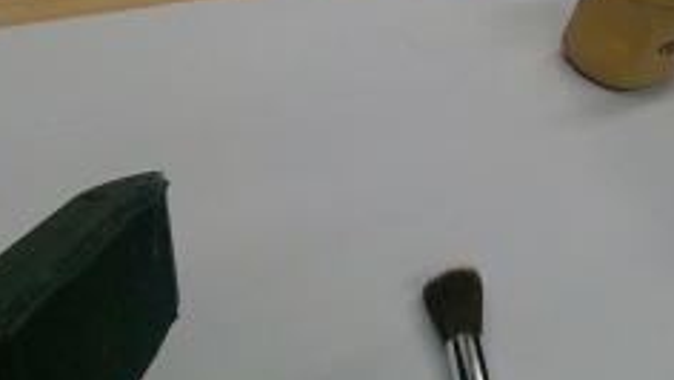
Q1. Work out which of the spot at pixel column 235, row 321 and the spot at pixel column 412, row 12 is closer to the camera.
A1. the spot at pixel column 235, row 321

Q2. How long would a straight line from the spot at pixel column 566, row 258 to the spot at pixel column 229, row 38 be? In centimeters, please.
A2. ~24.6 centimeters

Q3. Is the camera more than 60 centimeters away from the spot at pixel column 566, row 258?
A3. no

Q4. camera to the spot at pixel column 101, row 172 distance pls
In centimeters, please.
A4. ~30.2 centimeters

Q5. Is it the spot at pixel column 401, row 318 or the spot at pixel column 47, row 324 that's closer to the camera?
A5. the spot at pixel column 47, row 324

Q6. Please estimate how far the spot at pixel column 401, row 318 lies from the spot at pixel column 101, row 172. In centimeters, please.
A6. ~15.8 centimeters

